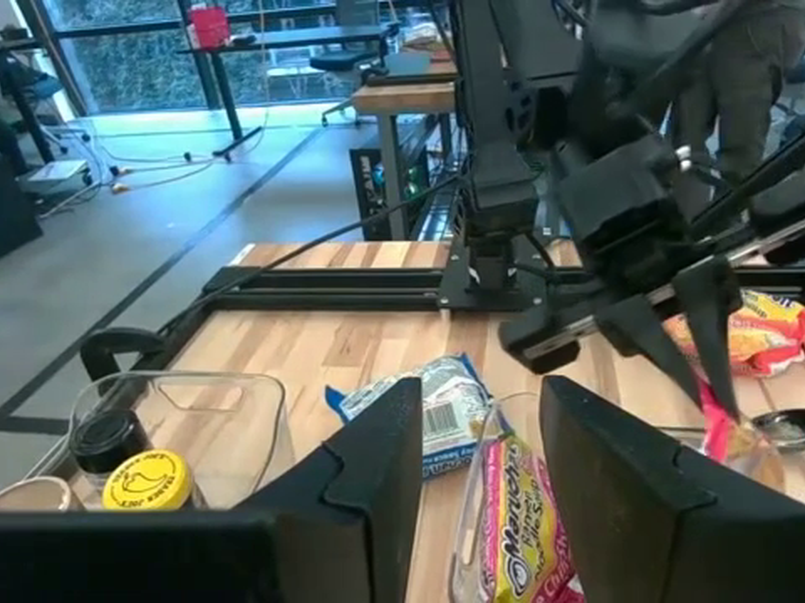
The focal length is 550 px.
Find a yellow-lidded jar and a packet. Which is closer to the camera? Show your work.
Yellow-lidded jar: pixel (151, 484), depth ~ 32.1 cm
Packet: pixel (457, 399), depth ~ 45.2 cm
Comparison: 32.1 < 45.2
Closer: yellow-lidded jar
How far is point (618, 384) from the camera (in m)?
0.527
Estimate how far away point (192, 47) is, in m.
4.040
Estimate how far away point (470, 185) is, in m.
0.561
